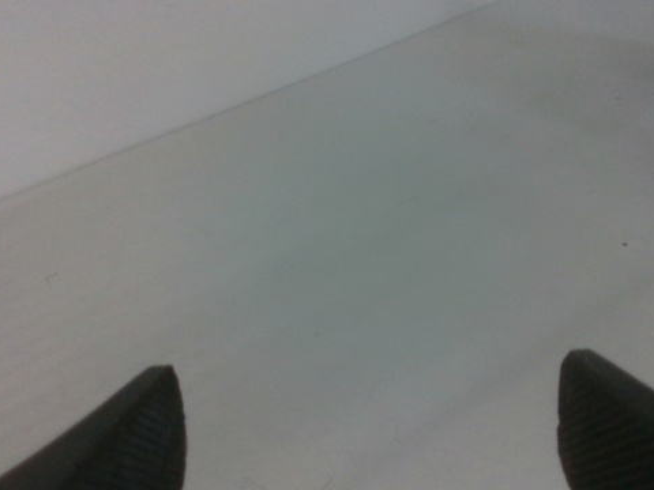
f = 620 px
Find the distance between the point at (566, 419) and the camera. Report lengths in millimeters. Number only. -> 114
depth check: the point at (245, 230) vs the point at (435, 400), which is farther -> point at (245, 230)
Is the point at (117, 399) in front of the point at (444, 395), as seen from the camera? Answer yes or no. -> yes
what is distance of the point at (425, 213) to the camera
Report lengths in millimeters. Number only. -> 484
camera to the point at (408, 264) distance pls
Report lengths in millimeters. Number only. -> 446
Based on this photo, what's the distance between the point at (117, 399) and the point at (245, 230) (millimeters)? Number only. -> 398
What's the straight distance from the point at (435, 400) over to the point at (425, 213) (millimeters)? Number only. -> 168
